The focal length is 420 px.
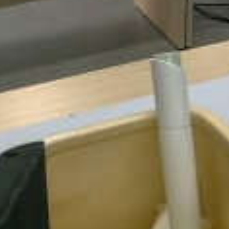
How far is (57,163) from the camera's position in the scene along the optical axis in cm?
16.5

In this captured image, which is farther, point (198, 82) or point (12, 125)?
point (198, 82)

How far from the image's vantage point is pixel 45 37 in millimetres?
2101

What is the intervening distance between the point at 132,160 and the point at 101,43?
1.859 metres

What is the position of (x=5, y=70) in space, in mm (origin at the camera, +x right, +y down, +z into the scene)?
(-478, -189, 1871)

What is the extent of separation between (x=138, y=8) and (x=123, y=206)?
2.188 meters

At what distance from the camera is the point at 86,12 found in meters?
2.309

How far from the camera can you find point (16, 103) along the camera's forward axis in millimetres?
433

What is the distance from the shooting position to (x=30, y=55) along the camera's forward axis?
1964 mm

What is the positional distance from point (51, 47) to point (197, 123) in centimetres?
190.8

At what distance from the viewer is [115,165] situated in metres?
0.176

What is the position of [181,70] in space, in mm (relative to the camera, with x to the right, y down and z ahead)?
(25, -16, 159)

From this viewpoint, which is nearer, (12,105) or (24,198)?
(24,198)

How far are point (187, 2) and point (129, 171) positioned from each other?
1.649 metres

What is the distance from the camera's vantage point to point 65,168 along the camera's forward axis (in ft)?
0.547

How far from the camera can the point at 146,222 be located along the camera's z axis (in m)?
0.197
